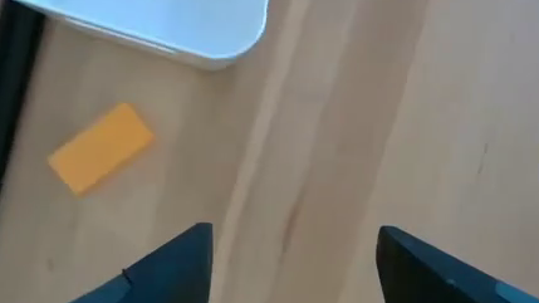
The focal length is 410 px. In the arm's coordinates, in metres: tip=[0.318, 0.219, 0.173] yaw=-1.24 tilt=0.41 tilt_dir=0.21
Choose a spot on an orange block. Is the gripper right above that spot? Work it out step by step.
Orange block: pixel (103, 147)
Where the gripper would land: (263, 215)
Error right in the picture ≈ -0.106 m
Error up in the picture ≈ 0.046 m
Picture right, in the arm's axes = (cos(yaw), sin(yaw)) = (cos(-1.24), sin(-1.24)) = (0.325, -0.946)
Picture up, in the arm's axes = (-sin(yaw), cos(yaw)) = (0.946, 0.325)
Move = error right × picture right + error up × picture up = -0.106 × (0.325, -0.946) + 0.046 × (0.946, 0.325) = (0.009, 0.115) m
New position = tip + move = (0.318, 0.219) + (0.009, 0.115) = (0.327, 0.334) m
Length of the move = √(0.009² + 0.115²) = 0.115 m
Lined up (within 0.02 m)? 0.115 ≥ 0.02, so no
